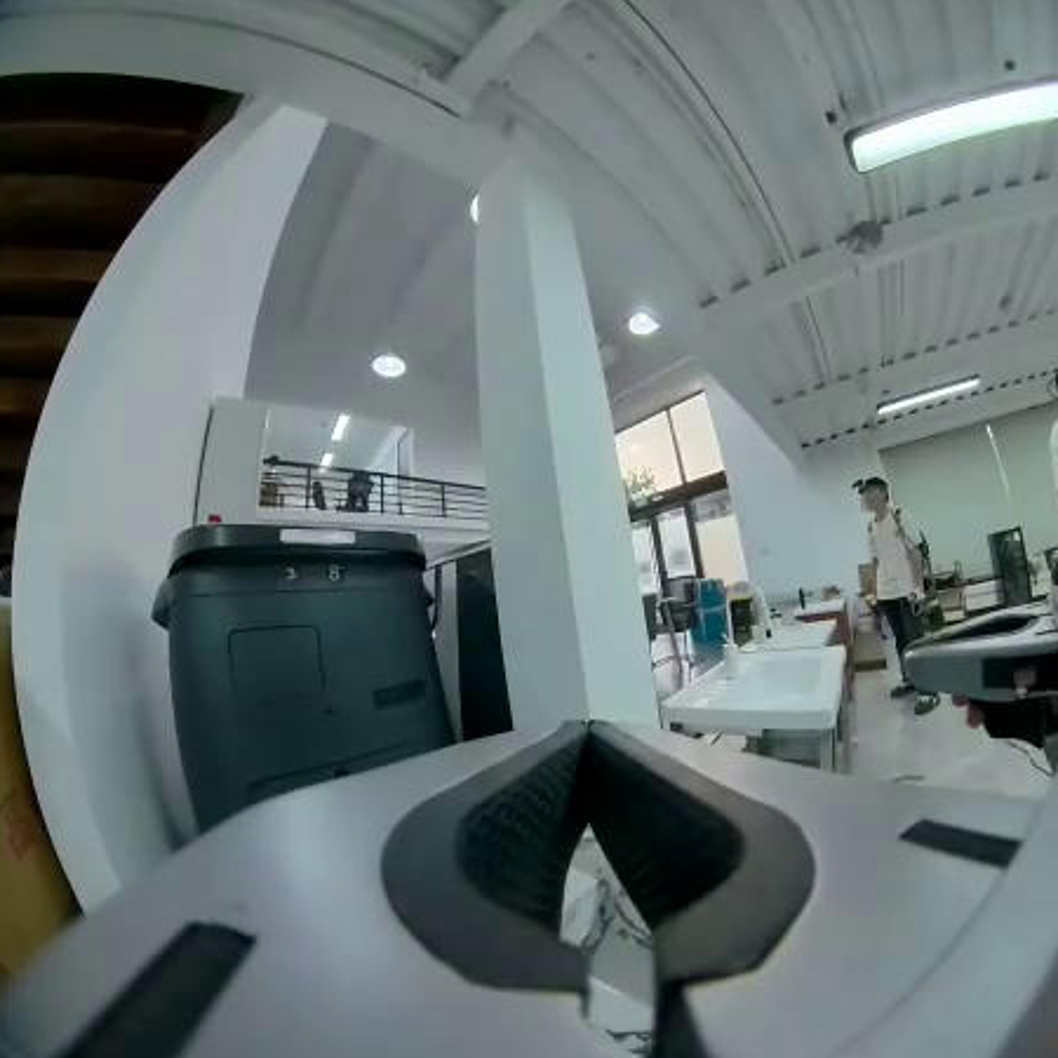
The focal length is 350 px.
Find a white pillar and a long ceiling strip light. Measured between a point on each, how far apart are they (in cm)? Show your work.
White pillar: pixel (558, 513), depth ≈ 62.7 cm
Long ceiling strip light: pixel (892, 405), depth ≈ 283.0 cm
Offset across the image ≈ 352.3 cm
Depth offset = 283.0 - 62.7 = 220.3 cm
Straight-line distance = √(offset across the image² + depth offset²) = √(352.3² + 220.3²) = 415.5 cm
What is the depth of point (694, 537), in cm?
563.8
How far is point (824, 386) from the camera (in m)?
3.105
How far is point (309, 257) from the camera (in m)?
2.445
